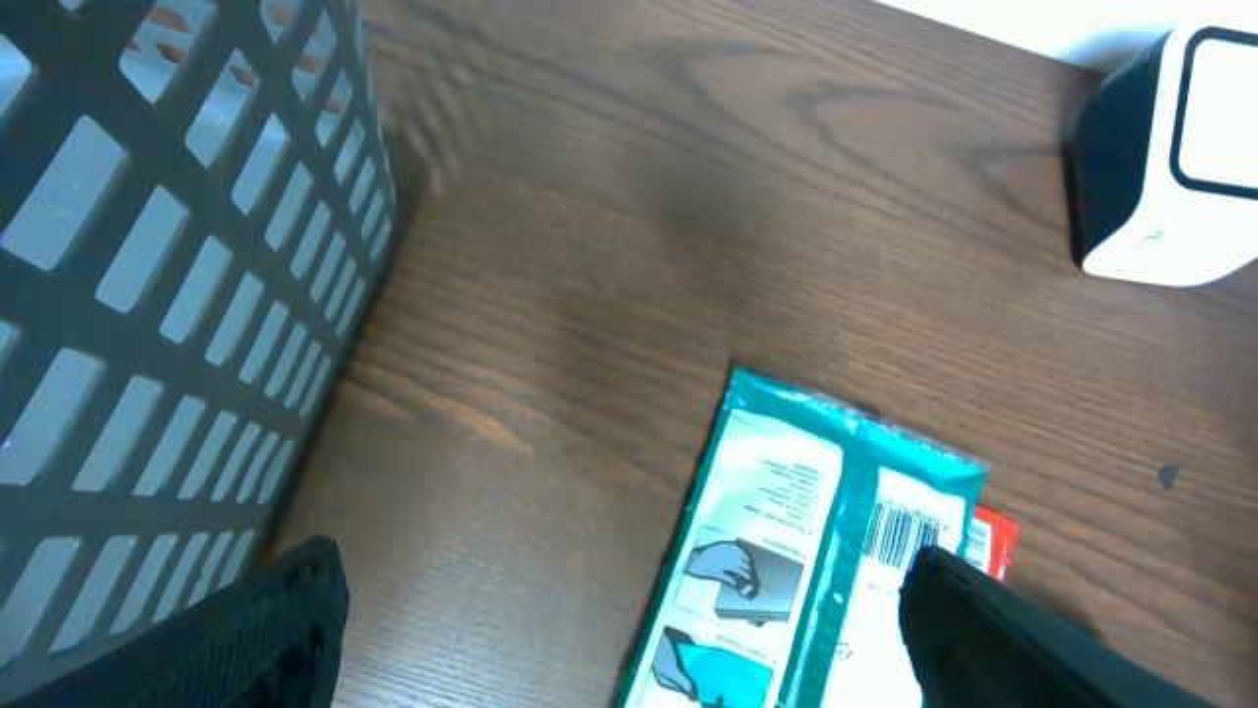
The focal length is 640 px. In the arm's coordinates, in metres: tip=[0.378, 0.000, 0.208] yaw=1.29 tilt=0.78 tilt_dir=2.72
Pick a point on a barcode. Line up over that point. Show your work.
Barcode: pixel (901, 528)
Where the gripper would land: (564, 569)
Offset right in the picture ~ 0.160 m
Offset up in the picture ~ 0.020 m
Picture right, in the arm's axes = (cos(yaw), sin(yaw)) = (cos(1.29), sin(1.29)) = (0.277, 0.961)
Picture up, in the arm's axes = (-sin(yaw), cos(yaw)) = (-0.961, 0.277)
Move = offset right * picture right + offset up * picture up = 0.160 * (0.277, 0.961) + 0.020 * (-0.961, 0.277) = (0.025, 0.159) m
New position = tip + move = (0.378, 0.000) + (0.025, 0.159) = (0.403, 0.159) m
Length of the move = sqrt(0.025**2 + 0.159**2) = 0.161 m
Already lined up (within 0.02 m)? 0.161 >= 0.02, so no
